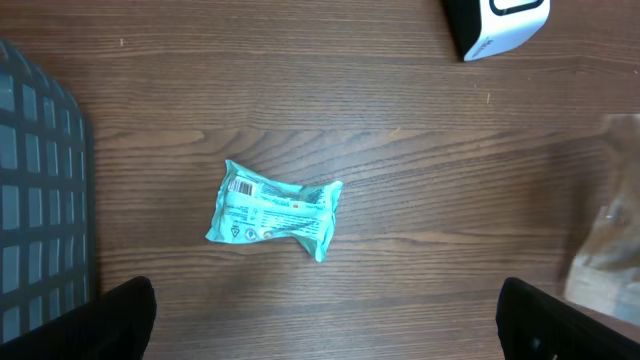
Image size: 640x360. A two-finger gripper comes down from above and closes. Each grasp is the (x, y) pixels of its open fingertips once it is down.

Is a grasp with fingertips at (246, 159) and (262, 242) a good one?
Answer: Yes

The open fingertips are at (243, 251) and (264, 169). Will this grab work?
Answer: Yes

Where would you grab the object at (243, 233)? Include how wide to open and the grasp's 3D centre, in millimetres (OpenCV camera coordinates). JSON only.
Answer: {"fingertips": [[266, 251], [281, 173]], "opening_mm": 85, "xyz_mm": [-51, 33, 348]}

